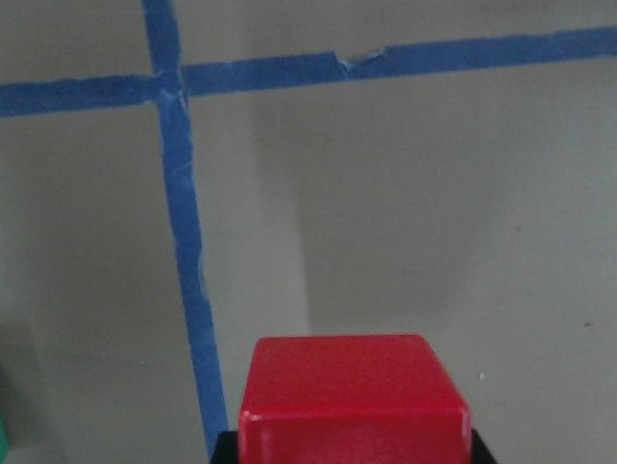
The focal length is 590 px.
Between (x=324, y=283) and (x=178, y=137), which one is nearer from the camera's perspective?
(x=178, y=137)

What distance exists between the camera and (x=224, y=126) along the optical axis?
0.638ft

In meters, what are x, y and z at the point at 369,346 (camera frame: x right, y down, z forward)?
(0.017, 0.032, 0.161)

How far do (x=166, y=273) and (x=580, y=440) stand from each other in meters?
0.19

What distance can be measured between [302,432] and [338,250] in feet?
0.32

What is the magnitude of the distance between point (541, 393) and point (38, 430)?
202 mm

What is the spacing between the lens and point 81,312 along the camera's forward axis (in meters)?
0.21

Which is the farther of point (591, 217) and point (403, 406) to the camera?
point (591, 217)

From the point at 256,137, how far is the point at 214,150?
15mm

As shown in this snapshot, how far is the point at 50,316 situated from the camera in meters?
0.21

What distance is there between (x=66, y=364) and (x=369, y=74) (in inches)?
5.88

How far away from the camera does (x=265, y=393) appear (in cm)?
13.3

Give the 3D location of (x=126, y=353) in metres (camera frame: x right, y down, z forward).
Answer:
(-0.067, 0.045, 0.215)

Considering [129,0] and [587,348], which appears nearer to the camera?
[129,0]

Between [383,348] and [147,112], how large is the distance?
10.5 centimetres

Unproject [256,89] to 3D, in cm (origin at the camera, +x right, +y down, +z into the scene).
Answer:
(-1.7, -4.6, 19.2)

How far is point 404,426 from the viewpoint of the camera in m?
0.12

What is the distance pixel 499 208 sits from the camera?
0.22m

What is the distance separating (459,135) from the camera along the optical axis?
206mm

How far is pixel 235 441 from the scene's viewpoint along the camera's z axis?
0.14m

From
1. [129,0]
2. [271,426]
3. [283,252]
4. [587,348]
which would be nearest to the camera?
[271,426]

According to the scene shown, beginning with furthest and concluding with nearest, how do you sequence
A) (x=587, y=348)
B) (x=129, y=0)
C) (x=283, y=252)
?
1. (x=587, y=348)
2. (x=283, y=252)
3. (x=129, y=0)

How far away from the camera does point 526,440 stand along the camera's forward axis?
9.89 inches
